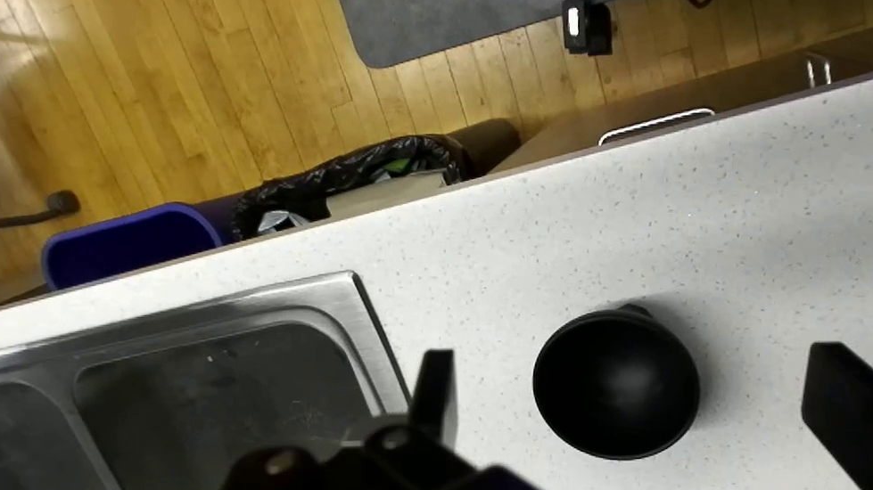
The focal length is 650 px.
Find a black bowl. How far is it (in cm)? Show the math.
Position in the image: (614, 385)
Opposite edges: (569, 322), (664, 449)
Size in the image = √((664 - 569)² + (449 - 322)²) = 159 px
Real size ≈ 12.2 cm
Distance = focal length · real size / size in the image = 650 · 12.2 / 159 = 49.9 cm
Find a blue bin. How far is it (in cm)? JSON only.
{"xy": [132, 243], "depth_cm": 113.4}
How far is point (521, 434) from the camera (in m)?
0.593
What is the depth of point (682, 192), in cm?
48.5
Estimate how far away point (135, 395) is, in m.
0.763
